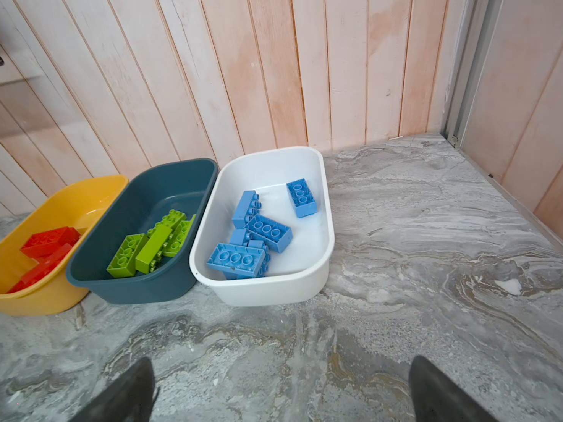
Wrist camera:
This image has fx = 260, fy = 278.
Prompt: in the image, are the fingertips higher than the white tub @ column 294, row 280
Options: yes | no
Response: no

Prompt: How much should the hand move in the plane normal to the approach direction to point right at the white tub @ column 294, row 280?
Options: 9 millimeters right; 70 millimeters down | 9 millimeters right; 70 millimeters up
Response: 9 millimeters right; 70 millimeters down

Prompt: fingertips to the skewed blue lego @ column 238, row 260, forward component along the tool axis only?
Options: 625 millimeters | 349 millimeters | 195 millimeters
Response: 195 millimeters

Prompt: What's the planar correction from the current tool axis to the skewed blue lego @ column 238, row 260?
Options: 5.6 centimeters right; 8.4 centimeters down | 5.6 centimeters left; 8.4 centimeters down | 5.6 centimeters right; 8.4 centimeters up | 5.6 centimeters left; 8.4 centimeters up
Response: 5.6 centimeters left; 8.4 centimeters down

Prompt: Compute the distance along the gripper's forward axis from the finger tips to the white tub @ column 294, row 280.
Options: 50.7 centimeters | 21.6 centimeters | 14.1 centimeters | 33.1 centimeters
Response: 14.1 centimeters

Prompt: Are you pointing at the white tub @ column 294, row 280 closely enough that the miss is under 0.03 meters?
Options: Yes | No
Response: No

